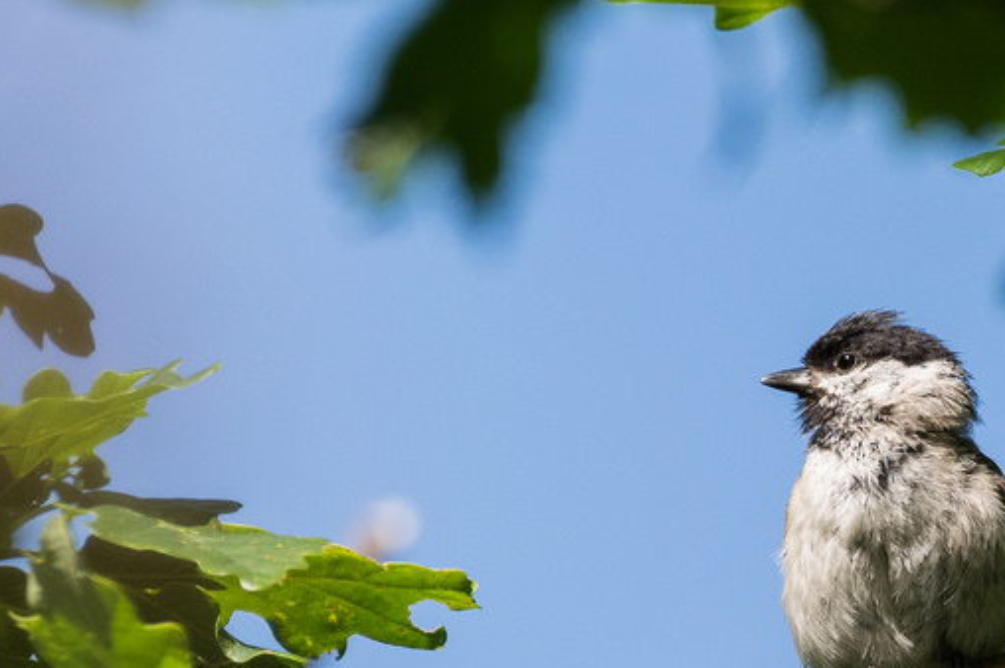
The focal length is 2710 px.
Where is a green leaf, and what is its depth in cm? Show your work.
Position in the image: (297, 580)
Endpoints: (95, 528), (467, 609)
Size in pixels = sqrt((467 - 95)**2 + (609 - 528)**2) = 381 px
True size ~ 7.5 cm
Depth = focal length * true size / size in pixels = 2710 * 7.5 / 381 = 53.3 cm
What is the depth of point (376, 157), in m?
0.36
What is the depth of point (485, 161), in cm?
35.9
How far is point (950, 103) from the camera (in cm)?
37.1
